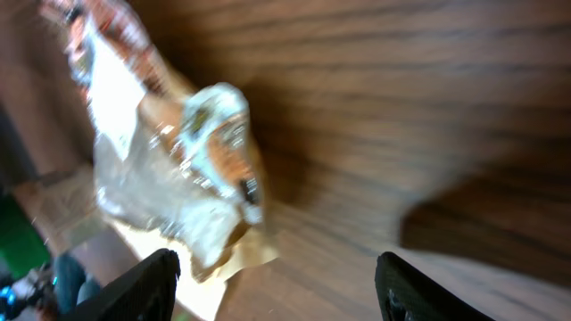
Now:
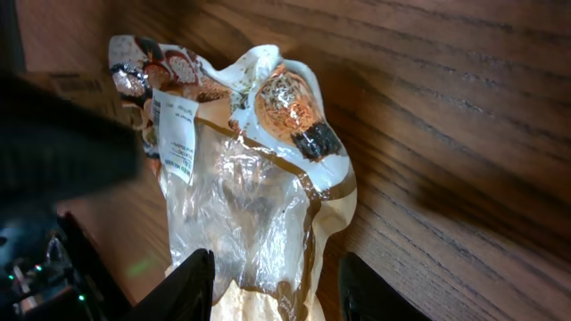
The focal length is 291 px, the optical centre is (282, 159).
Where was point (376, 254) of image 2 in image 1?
[313, 267]
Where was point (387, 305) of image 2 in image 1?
on the gripper
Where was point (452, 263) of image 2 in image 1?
[363, 262]
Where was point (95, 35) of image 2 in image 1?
[68, 135]
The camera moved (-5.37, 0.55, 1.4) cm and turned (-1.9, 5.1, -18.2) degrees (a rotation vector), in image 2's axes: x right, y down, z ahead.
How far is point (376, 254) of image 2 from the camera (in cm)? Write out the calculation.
In image 1: (313, 267)
Lens distortion: small
With the camera's turn undone = (313, 267) rotated by (1.9, -5.1, 18.2) degrees = (254, 256)
Disparity in x = 254 − 376 = -122 px
Pixels from centre = 254 − 282 = -28 px
Depth = (focal length × move right − pixels from centre × move ahead) / disparity = (291 × (-5.37) − (-28) × 1.4) / (-122) = (-1562.67 − (-39.2)) / (-122) = -1523.47 / (-122) = 12.5 cm
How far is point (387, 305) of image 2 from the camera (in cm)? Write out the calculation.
In image 1: it moves with the camera, so can't triangulate
Depth ≈ 6.1 cm
